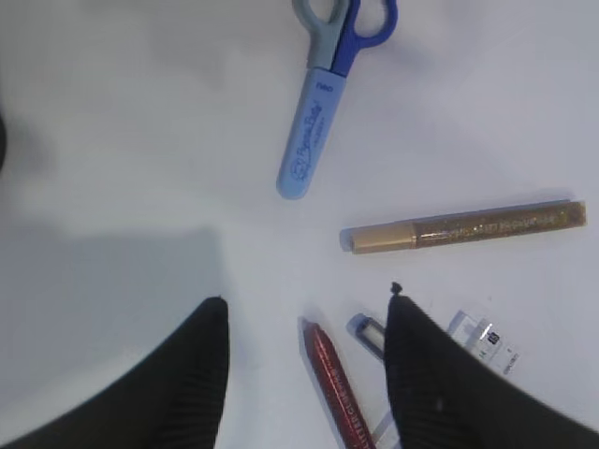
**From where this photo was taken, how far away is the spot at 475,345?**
0.247 m.

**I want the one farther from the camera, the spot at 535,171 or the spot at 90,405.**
The spot at 535,171.

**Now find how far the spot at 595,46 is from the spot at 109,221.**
0.283 m.

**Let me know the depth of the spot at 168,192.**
0.234 m.

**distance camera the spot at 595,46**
0.264 m.

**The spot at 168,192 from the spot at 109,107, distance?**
0.051 m.

